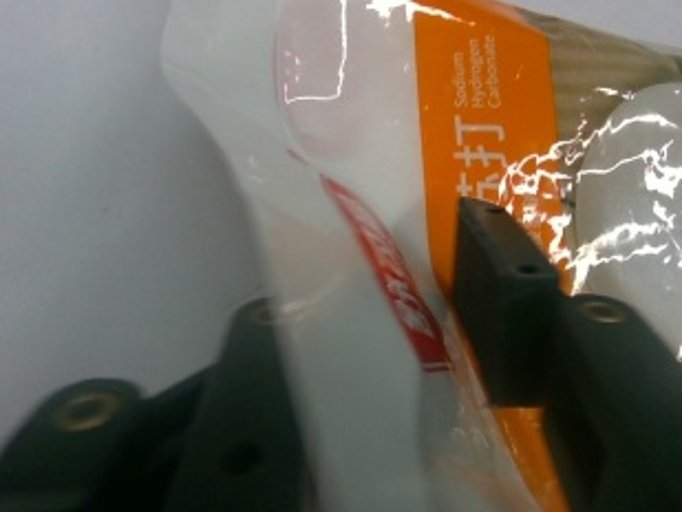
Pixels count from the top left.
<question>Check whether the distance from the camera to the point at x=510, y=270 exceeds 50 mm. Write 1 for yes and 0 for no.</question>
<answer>1</answer>
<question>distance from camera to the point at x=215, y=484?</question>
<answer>approximately 51 mm</answer>
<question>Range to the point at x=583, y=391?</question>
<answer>approximately 63 mm</answer>
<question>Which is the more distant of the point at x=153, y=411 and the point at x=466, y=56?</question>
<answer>the point at x=466, y=56</answer>
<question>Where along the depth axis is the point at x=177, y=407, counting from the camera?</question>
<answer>approximately 70 mm</answer>
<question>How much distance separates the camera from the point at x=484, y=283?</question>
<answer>approximately 82 mm</answer>
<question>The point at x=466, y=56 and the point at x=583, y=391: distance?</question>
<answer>approximately 82 mm</answer>
